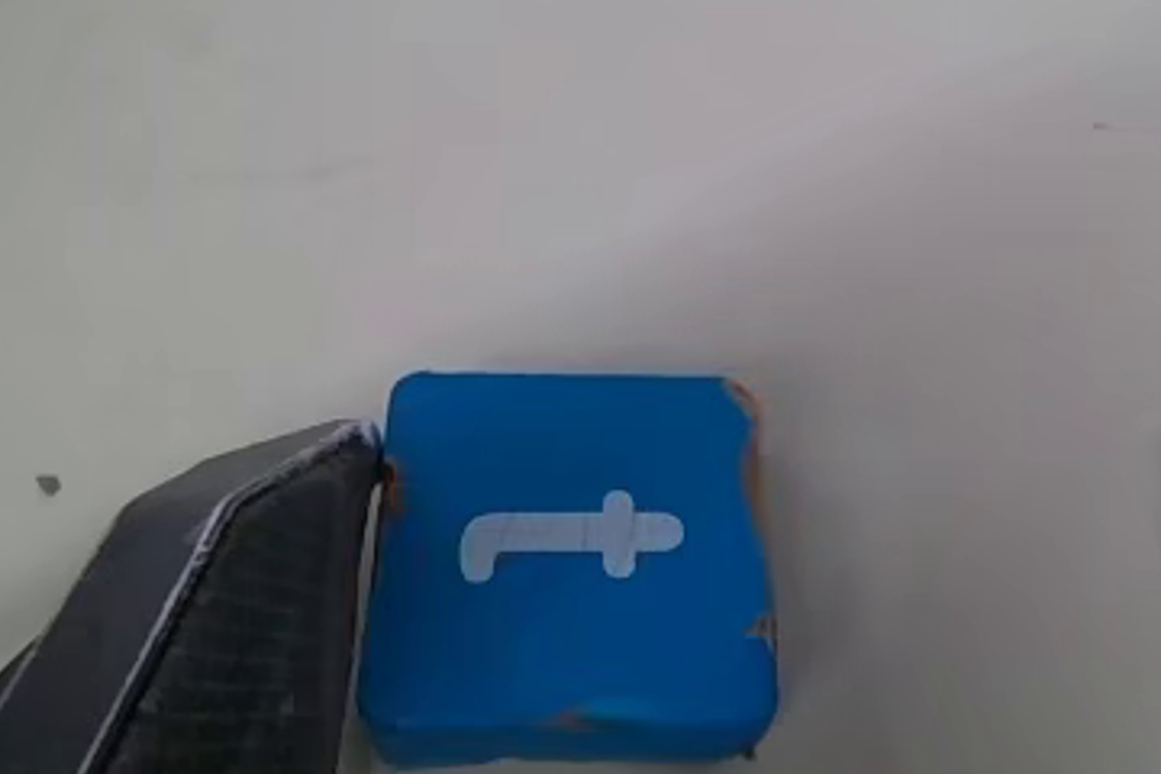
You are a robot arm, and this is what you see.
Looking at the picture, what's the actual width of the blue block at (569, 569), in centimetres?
Something like 3.0cm.
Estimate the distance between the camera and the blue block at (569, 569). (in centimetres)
Around 9.7cm.
